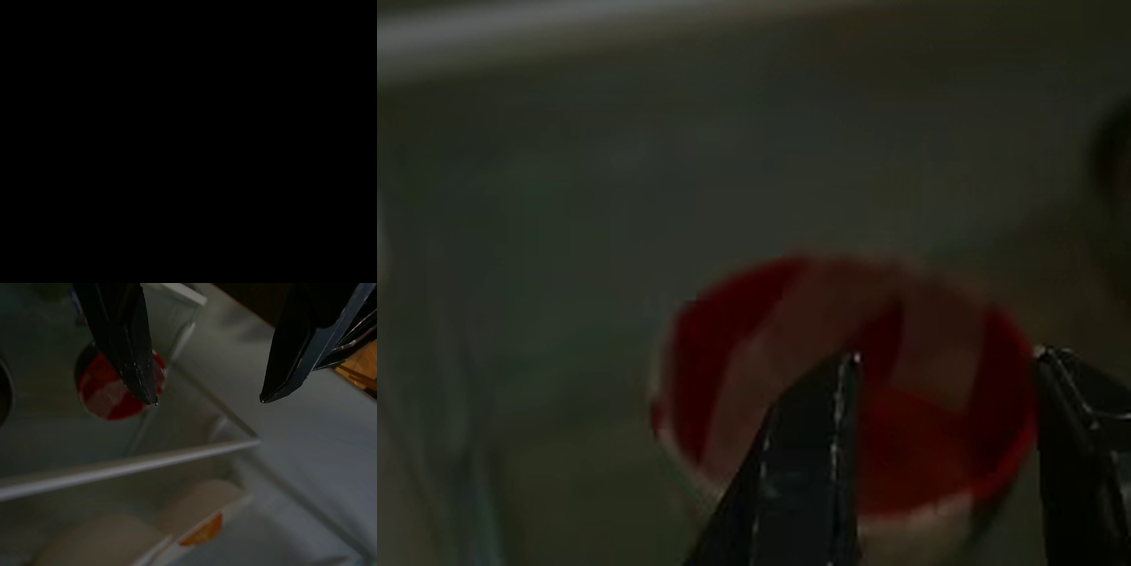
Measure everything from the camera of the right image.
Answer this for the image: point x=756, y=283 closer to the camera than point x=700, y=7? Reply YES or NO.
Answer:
NO
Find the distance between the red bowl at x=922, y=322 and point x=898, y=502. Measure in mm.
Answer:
75mm
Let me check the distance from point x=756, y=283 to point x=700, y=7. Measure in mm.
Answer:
179mm
